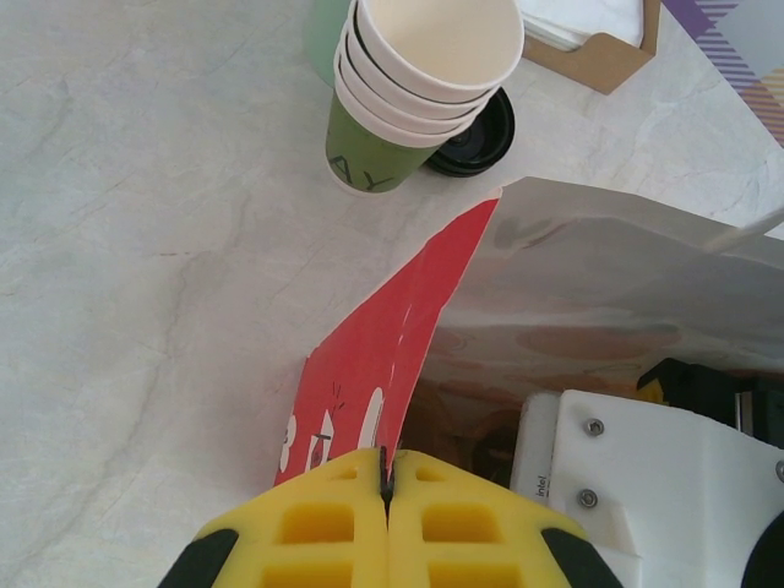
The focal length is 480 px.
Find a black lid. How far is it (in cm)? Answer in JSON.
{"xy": [469, 153], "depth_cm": 38.8}
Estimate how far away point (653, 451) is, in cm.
13.7
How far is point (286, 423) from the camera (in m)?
0.317
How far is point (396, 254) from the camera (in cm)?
36.9
